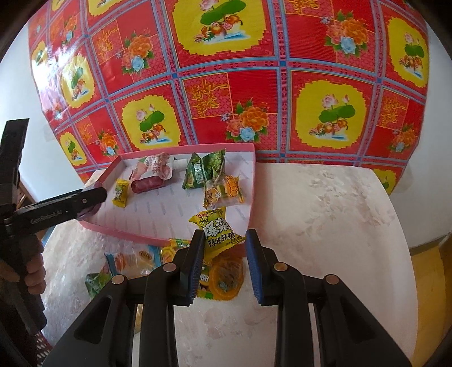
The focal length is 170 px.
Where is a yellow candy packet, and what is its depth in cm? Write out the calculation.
Location: (216, 230)
Edge pixels: (202, 211), (225, 250)
Apparent size = sqrt((225 - 202)**2 + (250 - 211)**2) = 45 px
True size ~ 3.4 cm
Distance from the camera = focal length * true size / apparent size = 170 * 3.4 / 45 = 12.8 cm
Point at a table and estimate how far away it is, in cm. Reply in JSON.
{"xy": [325, 214], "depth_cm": 18.6}
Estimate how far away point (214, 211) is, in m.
0.13
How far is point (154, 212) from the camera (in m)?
0.23
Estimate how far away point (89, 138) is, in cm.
29.8
